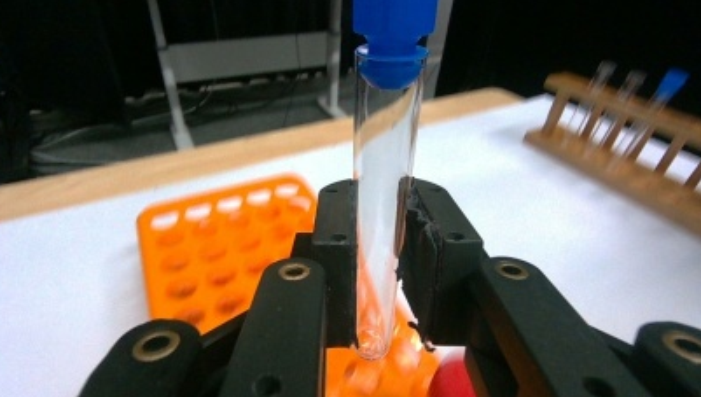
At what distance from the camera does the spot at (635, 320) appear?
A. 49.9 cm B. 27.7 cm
B

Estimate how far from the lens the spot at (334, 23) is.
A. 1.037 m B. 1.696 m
B

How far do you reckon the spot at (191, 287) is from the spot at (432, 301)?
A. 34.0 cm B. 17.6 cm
B

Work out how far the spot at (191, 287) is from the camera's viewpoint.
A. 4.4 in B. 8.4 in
B

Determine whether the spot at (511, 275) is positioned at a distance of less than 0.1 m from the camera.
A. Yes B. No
A

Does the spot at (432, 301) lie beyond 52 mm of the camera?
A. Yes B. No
A

